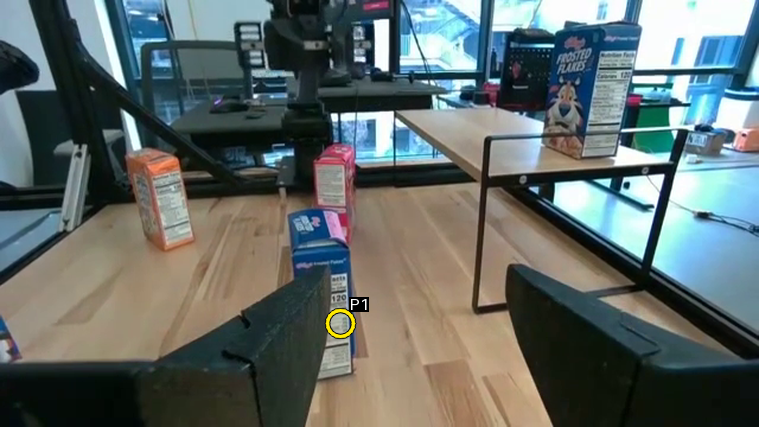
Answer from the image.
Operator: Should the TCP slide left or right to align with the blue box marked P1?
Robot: left
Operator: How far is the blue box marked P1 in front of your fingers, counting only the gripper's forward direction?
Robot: roughly 15.1 centimeters
